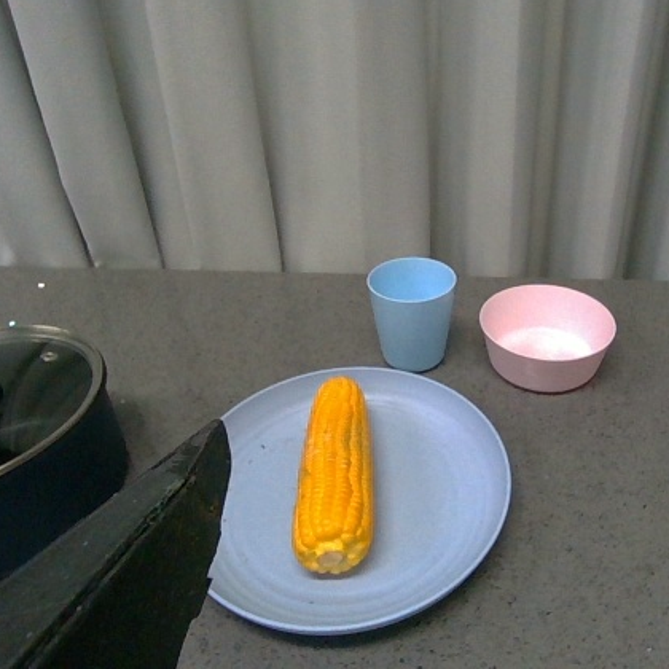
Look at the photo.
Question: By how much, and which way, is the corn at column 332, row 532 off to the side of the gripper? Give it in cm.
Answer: About 6.4 cm to the left.

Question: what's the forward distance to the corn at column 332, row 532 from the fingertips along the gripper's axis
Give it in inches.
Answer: Roughly 6.9 in.

